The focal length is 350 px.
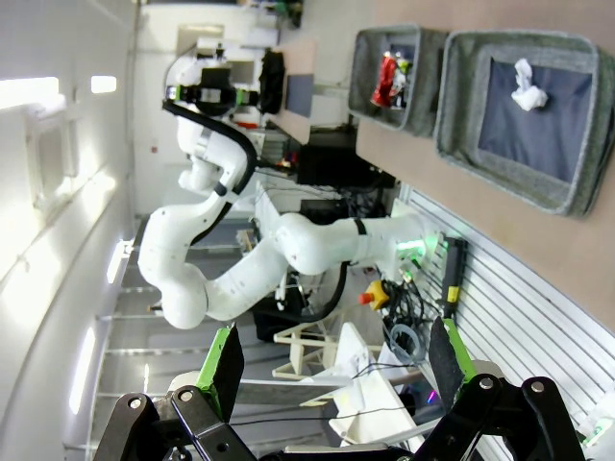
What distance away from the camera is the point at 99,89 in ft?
11.314

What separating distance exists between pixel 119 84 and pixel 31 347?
398.7 centimetres

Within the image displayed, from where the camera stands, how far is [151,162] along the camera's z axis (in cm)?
553.8

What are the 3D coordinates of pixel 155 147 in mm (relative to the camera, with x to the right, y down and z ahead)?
(-2543, -1553, 5479)

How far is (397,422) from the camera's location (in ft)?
2.918

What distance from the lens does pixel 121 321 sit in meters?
3.583

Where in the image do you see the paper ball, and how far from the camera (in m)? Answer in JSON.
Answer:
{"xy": [528, 85], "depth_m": 0.404}

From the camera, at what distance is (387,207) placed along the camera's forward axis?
99.16 inches

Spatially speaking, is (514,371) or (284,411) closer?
(514,371)

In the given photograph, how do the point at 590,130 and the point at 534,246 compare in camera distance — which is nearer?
the point at 590,130

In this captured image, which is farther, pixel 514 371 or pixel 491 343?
pixel 491 343

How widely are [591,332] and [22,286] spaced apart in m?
2.688

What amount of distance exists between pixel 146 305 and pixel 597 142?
14.339 ft

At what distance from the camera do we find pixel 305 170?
195.2 centimetres

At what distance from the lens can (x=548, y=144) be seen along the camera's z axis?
40.6 cm

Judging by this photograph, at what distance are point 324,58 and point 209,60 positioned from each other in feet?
10.801

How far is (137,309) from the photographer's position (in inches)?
150.11

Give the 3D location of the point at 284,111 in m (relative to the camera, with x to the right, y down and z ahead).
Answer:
(-0.139, -0.842, 2.237)
